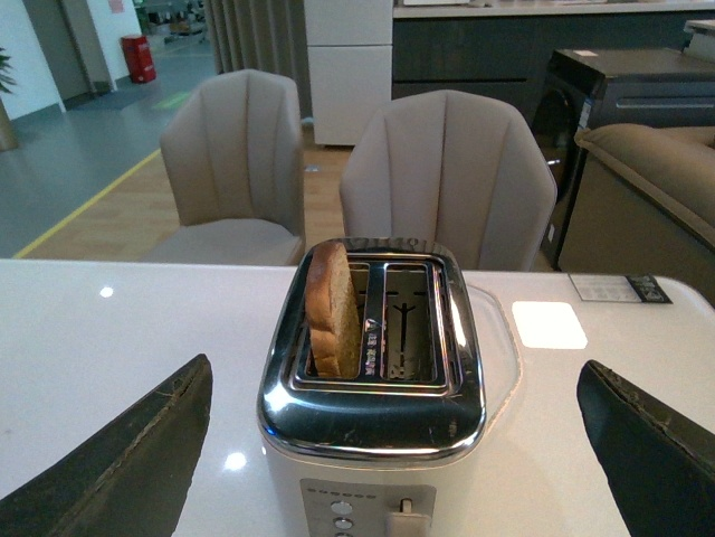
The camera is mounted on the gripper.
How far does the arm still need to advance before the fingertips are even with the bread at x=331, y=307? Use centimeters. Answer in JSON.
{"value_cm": 19.4}
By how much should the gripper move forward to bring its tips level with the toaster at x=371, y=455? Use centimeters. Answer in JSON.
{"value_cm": 9.3}
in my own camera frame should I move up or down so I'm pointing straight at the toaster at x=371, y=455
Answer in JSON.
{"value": "down"}
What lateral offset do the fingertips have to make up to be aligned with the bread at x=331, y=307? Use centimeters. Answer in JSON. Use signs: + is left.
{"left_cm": 2.8}
